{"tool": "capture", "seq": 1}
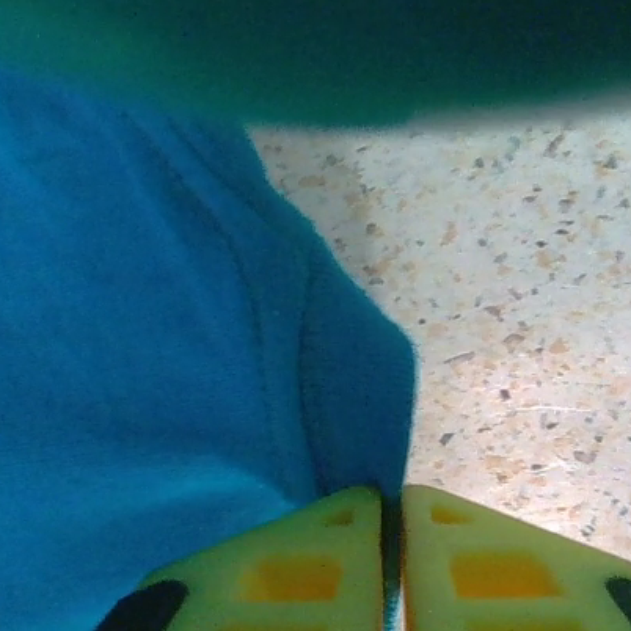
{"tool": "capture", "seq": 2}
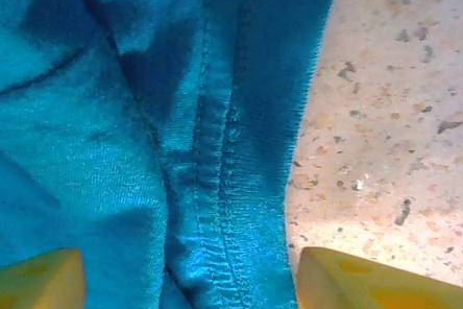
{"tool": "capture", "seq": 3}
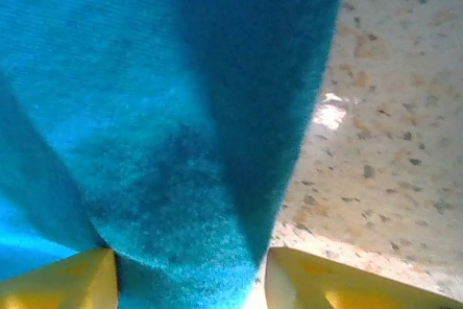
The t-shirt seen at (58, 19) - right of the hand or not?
No.
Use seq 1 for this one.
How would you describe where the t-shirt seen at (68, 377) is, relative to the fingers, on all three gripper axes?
Left: 0.062 meters, then up: 0.005 meters, then forward: 0.029 meters.
